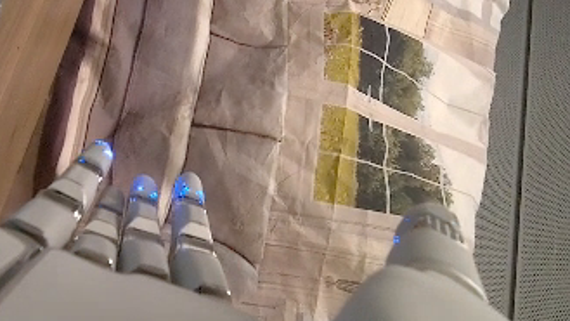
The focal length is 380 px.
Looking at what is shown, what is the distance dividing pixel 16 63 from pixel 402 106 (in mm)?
636

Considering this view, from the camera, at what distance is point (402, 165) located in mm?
715

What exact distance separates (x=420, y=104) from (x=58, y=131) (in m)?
0.645

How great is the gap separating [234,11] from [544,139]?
1.396 m

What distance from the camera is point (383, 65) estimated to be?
0.764m

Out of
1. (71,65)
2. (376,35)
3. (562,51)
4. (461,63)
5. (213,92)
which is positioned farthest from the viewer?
(562,51)

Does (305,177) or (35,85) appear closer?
(35,85)

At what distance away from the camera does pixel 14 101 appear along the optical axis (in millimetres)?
365

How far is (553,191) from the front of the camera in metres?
1.577

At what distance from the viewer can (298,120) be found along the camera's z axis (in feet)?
2.125

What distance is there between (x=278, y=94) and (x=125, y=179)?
0.908ft

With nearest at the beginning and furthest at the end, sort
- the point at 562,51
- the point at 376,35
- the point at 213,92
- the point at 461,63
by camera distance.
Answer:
the point at 213,92 → the point at 376,35 → the point at 461,63 → the point at 562,51

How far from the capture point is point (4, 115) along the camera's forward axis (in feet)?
1.139

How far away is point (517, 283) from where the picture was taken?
1.545 metres

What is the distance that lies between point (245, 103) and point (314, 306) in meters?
0.319

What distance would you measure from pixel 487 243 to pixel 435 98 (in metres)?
1.031

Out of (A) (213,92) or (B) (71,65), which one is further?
(A) (213,92)

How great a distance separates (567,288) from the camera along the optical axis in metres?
1.423

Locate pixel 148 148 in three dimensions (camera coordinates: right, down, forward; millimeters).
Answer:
(-215, -18, 572)

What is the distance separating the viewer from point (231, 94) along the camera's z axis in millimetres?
637

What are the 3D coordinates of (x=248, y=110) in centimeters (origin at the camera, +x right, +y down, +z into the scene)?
(-6.3, -7.4, 62.8)

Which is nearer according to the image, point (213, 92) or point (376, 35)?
point (213, 92)

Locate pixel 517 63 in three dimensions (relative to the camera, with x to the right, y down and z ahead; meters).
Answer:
(0.910, -0.361, 1.901)
